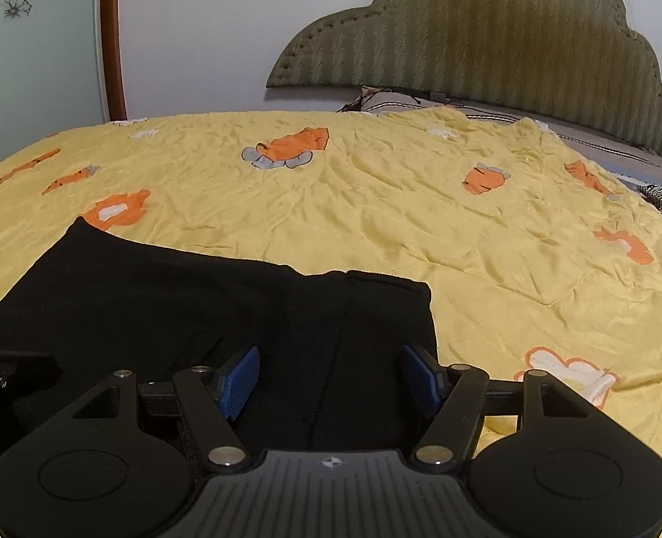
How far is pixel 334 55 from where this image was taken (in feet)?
3.829

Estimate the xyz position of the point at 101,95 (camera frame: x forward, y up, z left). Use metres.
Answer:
(1.226, 0.821, 1.095)

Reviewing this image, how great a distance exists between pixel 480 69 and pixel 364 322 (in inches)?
54.57

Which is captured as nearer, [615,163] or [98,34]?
[615,163]

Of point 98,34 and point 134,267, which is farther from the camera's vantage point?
point 98,34

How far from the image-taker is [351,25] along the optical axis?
1.088 metres

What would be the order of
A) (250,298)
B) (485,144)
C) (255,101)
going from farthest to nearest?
(255,101)
(485,144)
(250,298)

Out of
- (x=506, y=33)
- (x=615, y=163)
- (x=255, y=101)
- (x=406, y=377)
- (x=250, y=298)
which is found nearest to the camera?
(x=406, y=377)

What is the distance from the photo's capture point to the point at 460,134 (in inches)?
21.84

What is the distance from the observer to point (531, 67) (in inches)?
41.67

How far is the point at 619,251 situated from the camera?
0.258 meters

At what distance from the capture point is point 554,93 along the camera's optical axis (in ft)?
3.622

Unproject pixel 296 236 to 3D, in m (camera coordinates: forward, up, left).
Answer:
(0.261, 0.024, 0.026)

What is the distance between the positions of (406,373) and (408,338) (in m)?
0.023

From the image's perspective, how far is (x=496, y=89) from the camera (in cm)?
115.4

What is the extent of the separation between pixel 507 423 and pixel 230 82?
153.4cm

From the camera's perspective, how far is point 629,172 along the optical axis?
2.386 ft

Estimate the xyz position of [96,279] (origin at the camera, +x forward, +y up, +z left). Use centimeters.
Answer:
(17.9, -0.6, 14.5)

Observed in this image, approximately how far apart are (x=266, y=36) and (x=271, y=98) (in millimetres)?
278

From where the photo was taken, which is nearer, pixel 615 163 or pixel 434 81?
pixel 615 163

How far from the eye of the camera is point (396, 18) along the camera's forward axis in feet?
3.428

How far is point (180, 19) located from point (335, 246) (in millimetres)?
1518

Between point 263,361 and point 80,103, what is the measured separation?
164.5 cm
